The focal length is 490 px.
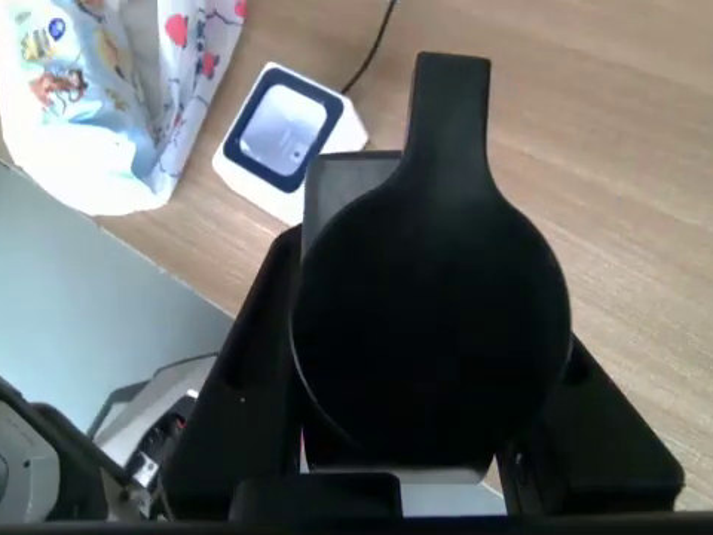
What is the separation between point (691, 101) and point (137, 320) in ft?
4.10

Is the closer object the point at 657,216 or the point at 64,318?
the point at 657,216

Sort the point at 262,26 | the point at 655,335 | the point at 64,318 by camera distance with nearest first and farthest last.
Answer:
the point at 655,335, the point at 262,26, the point at 64,318

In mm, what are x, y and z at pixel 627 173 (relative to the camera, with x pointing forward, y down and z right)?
(408, -79, 224)

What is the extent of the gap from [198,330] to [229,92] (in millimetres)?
850

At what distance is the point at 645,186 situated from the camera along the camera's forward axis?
403 millimetres

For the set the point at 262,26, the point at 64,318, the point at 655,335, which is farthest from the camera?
the point at 64,318

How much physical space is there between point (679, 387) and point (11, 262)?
64.01 inches

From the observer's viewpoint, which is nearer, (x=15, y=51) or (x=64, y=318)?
(x=15, y=51)

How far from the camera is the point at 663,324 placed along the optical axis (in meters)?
0.38

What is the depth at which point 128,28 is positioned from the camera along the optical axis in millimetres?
533

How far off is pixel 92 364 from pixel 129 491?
939mm

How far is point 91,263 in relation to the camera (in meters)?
1.33

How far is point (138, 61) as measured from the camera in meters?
0.52

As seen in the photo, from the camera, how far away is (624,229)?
1.304 ft

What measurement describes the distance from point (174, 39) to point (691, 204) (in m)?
0.46

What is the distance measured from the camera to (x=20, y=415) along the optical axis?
0.45 m

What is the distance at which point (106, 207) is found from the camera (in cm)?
47.5

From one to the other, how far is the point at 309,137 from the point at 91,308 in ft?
3.79

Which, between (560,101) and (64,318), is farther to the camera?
(64,318)

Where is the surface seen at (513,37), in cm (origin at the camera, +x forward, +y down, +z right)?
(45.5, -21.5, 14.6)

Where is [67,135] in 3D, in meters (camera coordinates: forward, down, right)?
(0.401, -0.112, -0.245)

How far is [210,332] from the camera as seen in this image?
122.5cm
